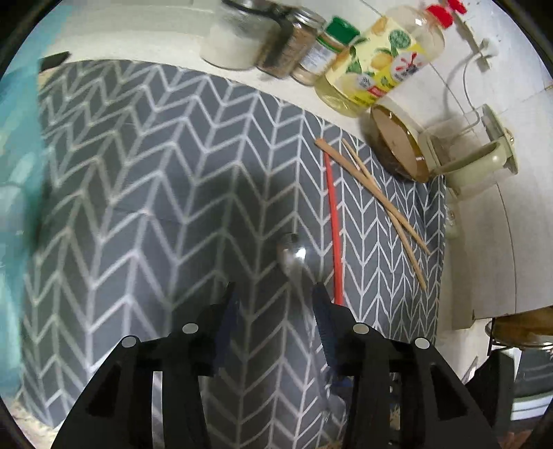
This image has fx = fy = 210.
depth reading for the grey herringbone mat @ <155, 193>: 13.2 centimetres
the brown-lidded jug @ <397, 145> vs the metal spoon @ <292, 254> farther: The brown-lidded jug
depth of the red stick @ <333, 225>: 19.2 centimetres
the point at <282, 324> or the point at <354, 190> farther away: The point at <354, 190>
